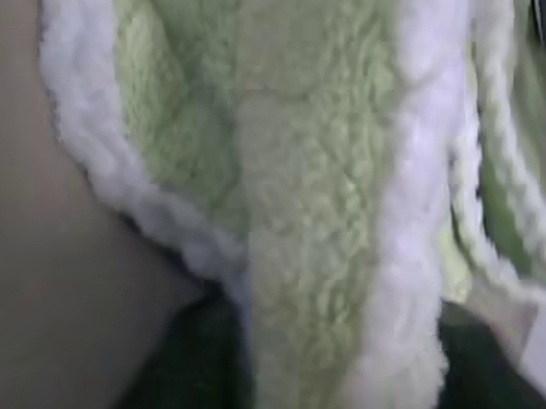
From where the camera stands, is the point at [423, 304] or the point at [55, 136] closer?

The point at [423, 304].

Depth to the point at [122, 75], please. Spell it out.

Nine centimetres.

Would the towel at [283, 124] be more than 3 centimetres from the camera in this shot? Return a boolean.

True

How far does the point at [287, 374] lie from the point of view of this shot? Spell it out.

Six centimetres.

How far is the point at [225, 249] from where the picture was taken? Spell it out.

Nine centimetres.

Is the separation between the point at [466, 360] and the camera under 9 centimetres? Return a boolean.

True

